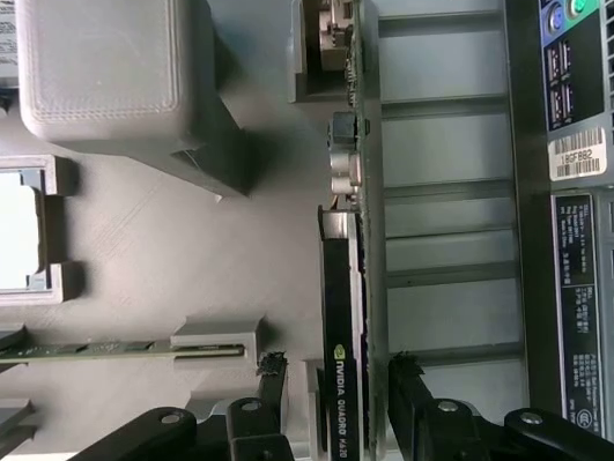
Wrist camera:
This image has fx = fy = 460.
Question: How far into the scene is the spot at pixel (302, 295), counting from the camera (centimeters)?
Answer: 21 cm

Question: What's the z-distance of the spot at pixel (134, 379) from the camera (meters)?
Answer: 0.21 m

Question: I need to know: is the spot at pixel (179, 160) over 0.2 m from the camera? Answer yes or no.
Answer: no

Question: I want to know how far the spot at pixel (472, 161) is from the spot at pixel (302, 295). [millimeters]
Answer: 103 mm

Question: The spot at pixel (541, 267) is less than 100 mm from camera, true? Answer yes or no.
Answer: no

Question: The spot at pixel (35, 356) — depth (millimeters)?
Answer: 187 mm

